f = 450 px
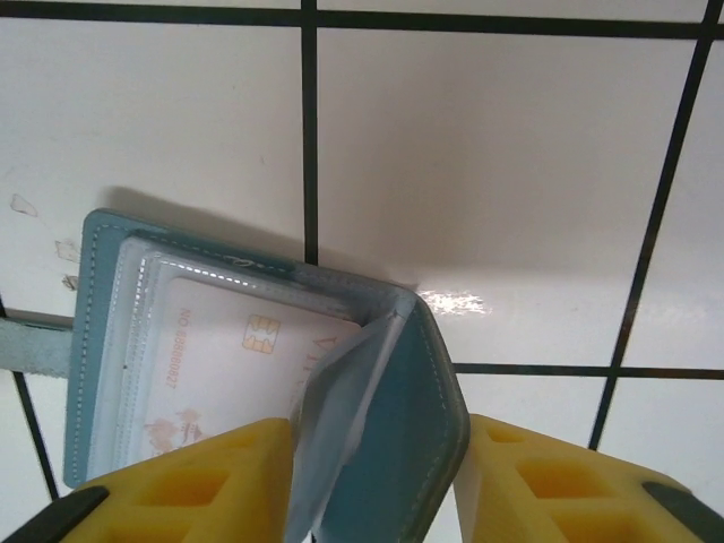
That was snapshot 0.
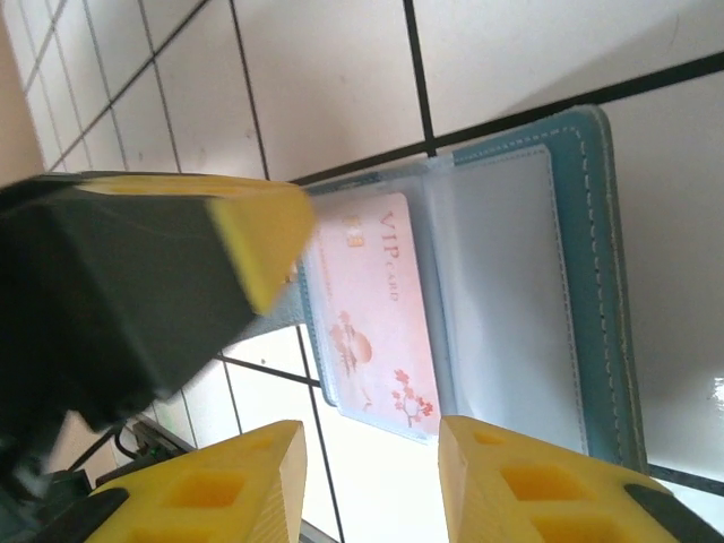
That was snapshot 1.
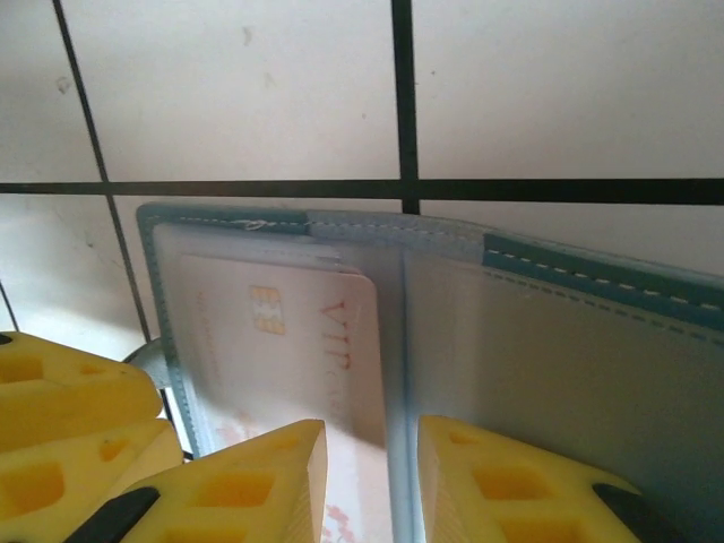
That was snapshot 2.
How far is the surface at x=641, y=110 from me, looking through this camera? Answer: 6.6 cm.
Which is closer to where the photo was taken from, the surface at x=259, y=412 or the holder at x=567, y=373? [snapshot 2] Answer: The holder at x=567, y=373.
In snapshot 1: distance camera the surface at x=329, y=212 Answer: 17.5 cm.
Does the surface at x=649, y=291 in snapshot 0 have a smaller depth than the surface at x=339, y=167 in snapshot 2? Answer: No.
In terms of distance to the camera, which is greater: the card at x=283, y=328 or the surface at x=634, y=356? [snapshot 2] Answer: The card at x=283, y=328.
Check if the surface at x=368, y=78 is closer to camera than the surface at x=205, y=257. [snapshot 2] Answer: Yes.
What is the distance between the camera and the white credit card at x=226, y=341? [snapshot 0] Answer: 12.7 cm.
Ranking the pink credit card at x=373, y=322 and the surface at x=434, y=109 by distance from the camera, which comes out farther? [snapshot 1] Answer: The pink credit card at x=373, y=322.
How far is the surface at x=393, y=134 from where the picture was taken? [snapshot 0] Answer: 12.1 cm.
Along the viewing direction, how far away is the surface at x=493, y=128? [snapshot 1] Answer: 13.1 cm.
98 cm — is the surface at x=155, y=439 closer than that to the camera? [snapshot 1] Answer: Yes.
